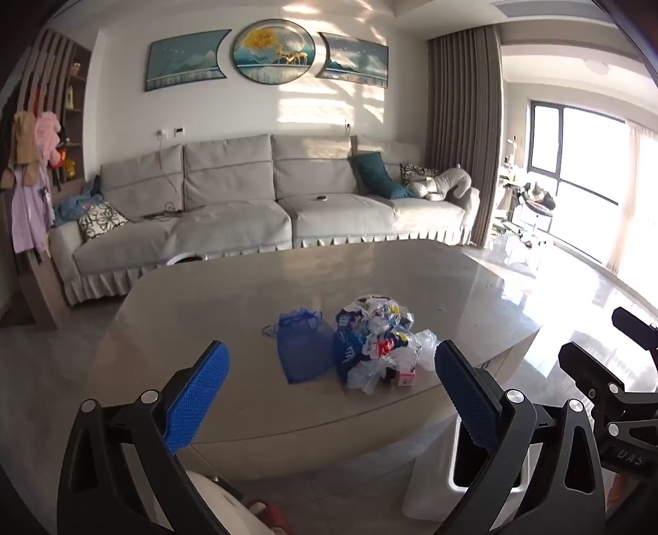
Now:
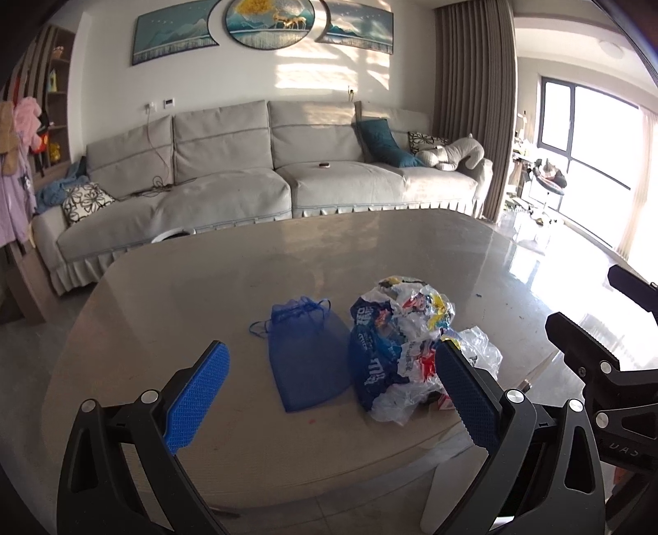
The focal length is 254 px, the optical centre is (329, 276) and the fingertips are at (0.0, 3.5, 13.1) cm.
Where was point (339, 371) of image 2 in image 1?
[326, 358]
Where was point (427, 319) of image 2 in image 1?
[385, 320]
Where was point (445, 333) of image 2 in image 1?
[395, 328]
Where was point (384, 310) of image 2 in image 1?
[358, 316]
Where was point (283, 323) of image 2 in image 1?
[288, 326]
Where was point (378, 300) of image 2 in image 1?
[354, 310]
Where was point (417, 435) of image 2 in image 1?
[380, 402]
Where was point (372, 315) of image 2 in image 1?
[349, 320]
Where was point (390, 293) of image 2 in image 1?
[364, 305]
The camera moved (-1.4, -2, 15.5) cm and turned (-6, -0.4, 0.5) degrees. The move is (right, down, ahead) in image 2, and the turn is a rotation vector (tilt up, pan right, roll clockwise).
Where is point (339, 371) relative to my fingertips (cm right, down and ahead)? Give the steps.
In image 1: (326, 358)
Lens distortion: small
With the camera's turn undone = (326, 358) rotated by (6, 0.4, -0.5) degrees = (328, 330)
Parallax in y = 330 - 371 = -41 px
Pixels from centre = 330 - 276 = 54 px
Depth = (focal length * move down - pixels from centre * move ahead) / parallax = (254 * (-2) - 54 * 15.5) / (-41) = (-508 - 837) / (-41) = -1345 / (-41) = 32.8 cm
Right of the camera: about 1.3 cm
Down from the camera: about 12.9 cm
From the fingertips = (right, down, depth) - fingertips = (1.3, 12.9, 32.8) - (0.0, 3.5, 13.1) = (1.3, 9.4, 19.7) cm
Between the fingers? no
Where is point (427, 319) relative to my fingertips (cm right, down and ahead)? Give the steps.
In image 1: (385, 320)
Lens distortion: too large to triangulate
Depth: about 27.6 cm
Right of the camera: about 11.3 cm
Down from the camera: about 5.0 cm
From the fingertips = (right, down, depth) - fingertips = (11.3, 5.0, 27.6) - (0.0, 3.5, 13.1) = (11.3, 1.5, 14.5) cm
Between the fingers? no
